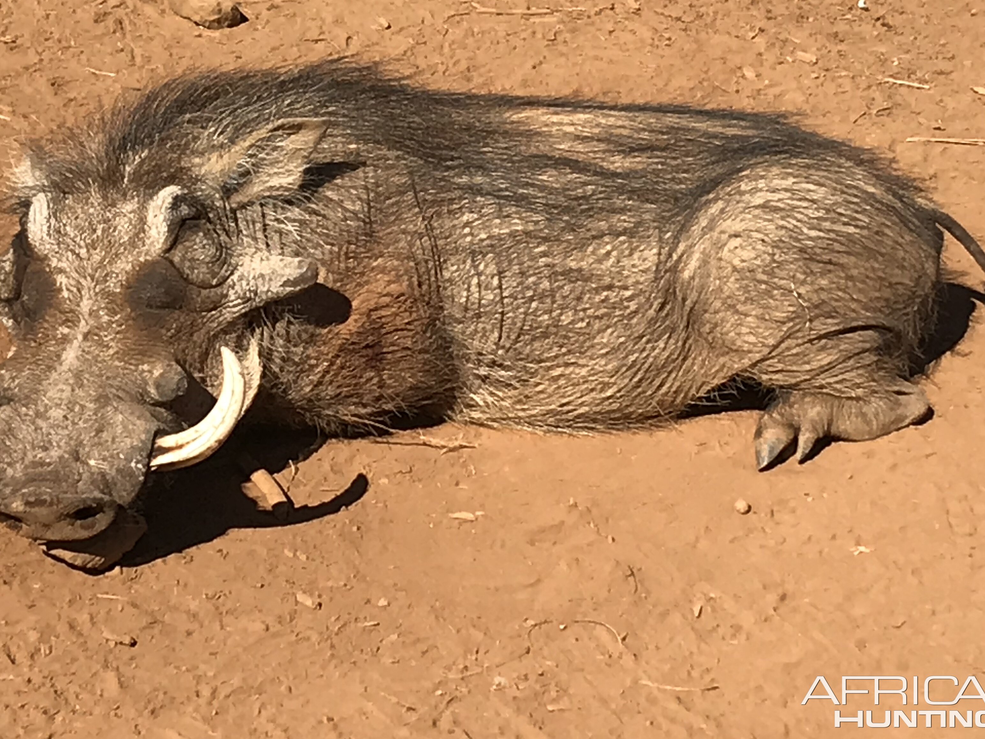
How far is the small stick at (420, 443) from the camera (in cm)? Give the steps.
Endpoints: (372, 437), (470, 449)
Physical size ≈ 31.0 cm
Size in the image = √((470 - 372)² + (449 - 437)²) = 99 px
Focal length ≈ 1520 px
Distance = focal length × physical size / size in the image = 1520 × 31.0 / 99 = 476.0 cm
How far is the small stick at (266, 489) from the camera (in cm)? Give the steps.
Endpoints: (239, 455), (290, 516)
Physical size ≈ 23.3 cm
Size in the image = √((290 - 239)² + (516 - 455)²) = 80 px
Distance = focal length × physical size / size in the image = 1520 × 23.3 / 80 = 442.7 cm
